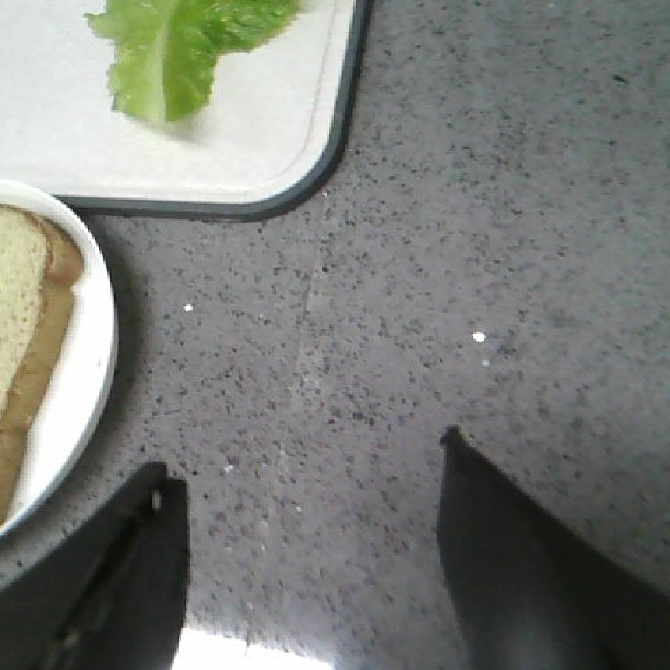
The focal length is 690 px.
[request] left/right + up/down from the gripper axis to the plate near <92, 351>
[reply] 0.093 meters left and 0.047 meters down.
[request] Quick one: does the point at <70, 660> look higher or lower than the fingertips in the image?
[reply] Lower.
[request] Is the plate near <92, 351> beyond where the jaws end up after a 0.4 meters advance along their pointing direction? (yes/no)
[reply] No.
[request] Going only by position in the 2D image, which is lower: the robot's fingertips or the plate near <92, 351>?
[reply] The robot's fingertips.
